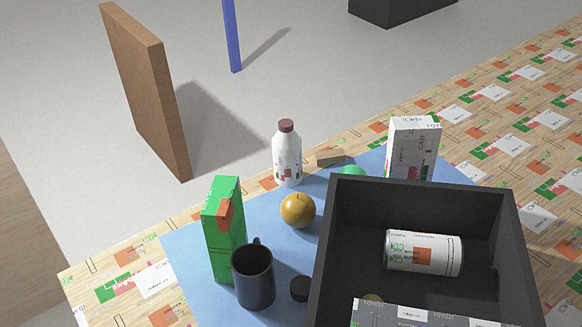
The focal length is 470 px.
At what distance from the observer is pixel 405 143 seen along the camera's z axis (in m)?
0.84

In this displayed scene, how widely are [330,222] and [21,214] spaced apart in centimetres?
122.3

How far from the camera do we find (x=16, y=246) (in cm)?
157.9

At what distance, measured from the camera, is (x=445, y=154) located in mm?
1040

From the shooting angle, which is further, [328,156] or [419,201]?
[328,156]

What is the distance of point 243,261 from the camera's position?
2.515 ft

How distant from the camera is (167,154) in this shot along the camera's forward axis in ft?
7.55

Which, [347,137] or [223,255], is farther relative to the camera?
[347,137]

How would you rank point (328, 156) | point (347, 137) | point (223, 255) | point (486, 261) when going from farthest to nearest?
point (347, 137) > point (328, 156) > point (486, 261) > point (223, 255)

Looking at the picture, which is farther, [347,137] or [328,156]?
[347,137]

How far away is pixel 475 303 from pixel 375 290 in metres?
0.16

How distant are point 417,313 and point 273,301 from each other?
0.27 metres

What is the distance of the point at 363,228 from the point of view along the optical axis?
0.88 m

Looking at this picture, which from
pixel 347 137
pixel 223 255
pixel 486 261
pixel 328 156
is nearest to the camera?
pixel 223 255

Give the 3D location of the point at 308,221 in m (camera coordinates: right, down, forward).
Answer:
(0.031, 0.106, 0.861)

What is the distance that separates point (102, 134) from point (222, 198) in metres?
2.17

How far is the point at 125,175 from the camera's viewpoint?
93.67 inches

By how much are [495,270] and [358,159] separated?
0.37m

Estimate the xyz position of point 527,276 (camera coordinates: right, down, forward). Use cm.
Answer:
(32.3, 15.5, 64.8)

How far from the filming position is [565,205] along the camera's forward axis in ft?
2.99

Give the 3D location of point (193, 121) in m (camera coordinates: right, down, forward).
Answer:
(-0.559, -0.245, 2.723)

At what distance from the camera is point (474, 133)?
1093mm

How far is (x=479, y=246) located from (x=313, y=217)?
0.30 m
